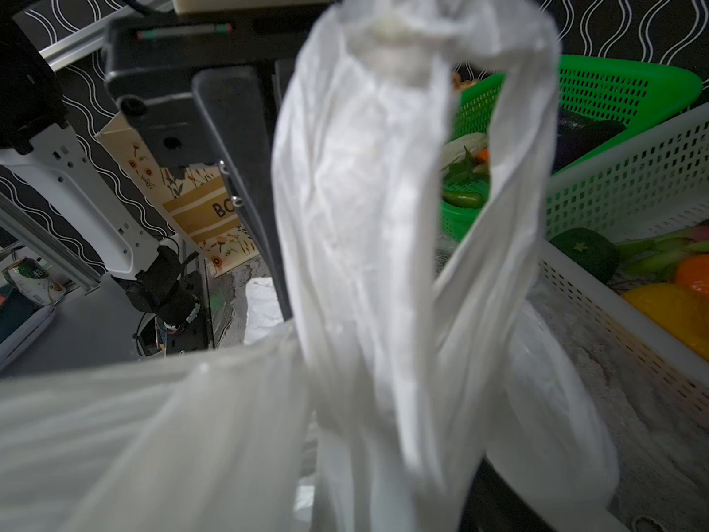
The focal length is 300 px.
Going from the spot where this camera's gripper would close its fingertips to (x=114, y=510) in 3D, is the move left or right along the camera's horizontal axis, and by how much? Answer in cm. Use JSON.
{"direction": "left", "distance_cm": 3.1}

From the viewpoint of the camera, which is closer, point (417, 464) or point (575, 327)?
point (417, 464)

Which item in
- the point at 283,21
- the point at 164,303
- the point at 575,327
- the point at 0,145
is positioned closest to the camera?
the point at 283,21

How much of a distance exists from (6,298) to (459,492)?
0.948 meters

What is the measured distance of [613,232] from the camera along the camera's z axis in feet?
1.381

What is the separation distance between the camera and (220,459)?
59mm

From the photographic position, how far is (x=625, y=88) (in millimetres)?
498

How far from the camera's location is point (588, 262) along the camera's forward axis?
1.144 feet

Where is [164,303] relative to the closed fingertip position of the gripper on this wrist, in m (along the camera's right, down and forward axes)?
(-0.290, 0.009, 0.345)

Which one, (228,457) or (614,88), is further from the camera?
(614,88)

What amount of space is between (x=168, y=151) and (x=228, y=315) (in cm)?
43.6

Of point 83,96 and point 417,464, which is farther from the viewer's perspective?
point 83,96

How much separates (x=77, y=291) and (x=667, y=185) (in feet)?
3.609

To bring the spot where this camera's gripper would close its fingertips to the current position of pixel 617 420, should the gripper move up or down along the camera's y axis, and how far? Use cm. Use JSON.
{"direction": "down", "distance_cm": 8.4}

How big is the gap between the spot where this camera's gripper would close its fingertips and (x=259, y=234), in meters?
0.060

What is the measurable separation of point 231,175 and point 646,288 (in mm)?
366

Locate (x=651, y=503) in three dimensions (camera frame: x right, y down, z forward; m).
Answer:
(0.231, 0.175, 0.275)

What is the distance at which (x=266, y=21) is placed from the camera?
9.3 centimetres

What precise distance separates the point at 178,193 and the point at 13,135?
21.1 centimetres

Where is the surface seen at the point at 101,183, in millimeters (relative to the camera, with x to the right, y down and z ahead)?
(-310, -94, 323)

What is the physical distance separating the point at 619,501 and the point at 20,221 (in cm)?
97.3

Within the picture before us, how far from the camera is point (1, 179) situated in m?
0.492

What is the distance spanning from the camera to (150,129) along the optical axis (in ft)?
0.322

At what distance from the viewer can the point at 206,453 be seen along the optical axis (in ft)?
0.200

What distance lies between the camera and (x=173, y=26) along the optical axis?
0.290 feet

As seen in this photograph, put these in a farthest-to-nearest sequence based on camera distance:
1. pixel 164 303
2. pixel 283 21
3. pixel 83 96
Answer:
pixel 83 96 → pixel 164 303 → pixel 283 21

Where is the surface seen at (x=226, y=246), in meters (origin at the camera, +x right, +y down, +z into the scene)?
(-0.249, -0.036, 0.544)
